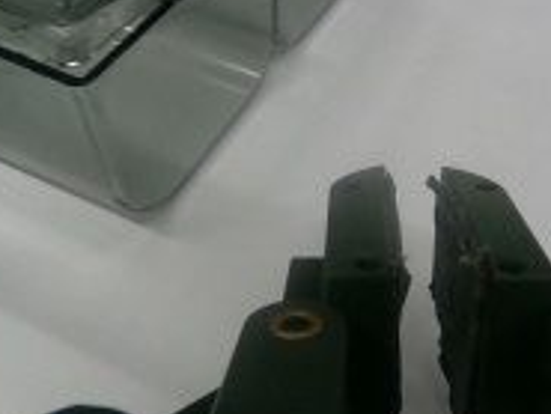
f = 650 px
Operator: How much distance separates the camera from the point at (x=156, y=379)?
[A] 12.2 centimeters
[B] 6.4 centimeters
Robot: A
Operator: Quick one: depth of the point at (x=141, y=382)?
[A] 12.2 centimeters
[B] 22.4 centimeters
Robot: A
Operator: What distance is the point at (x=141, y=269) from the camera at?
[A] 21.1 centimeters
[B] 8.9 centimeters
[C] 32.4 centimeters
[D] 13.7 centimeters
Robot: D
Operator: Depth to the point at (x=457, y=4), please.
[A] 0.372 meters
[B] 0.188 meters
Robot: B
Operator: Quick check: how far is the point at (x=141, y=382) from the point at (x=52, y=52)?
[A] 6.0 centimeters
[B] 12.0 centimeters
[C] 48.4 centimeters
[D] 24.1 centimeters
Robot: A
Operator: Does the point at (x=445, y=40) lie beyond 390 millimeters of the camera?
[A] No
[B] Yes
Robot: A
